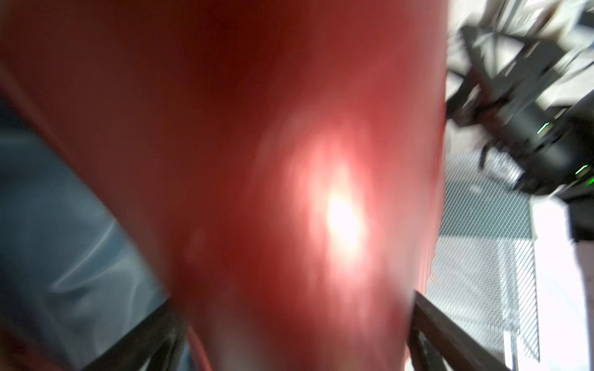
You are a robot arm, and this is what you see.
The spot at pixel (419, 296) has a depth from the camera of 8.8 centimeters.
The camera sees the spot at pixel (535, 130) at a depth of 24.8 centimeters.
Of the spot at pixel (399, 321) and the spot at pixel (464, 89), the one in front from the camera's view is the spot at pixel (399, 321).
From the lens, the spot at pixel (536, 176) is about 26.4 centimeters away.
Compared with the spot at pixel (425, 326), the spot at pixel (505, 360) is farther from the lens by 41.5 centimeters.
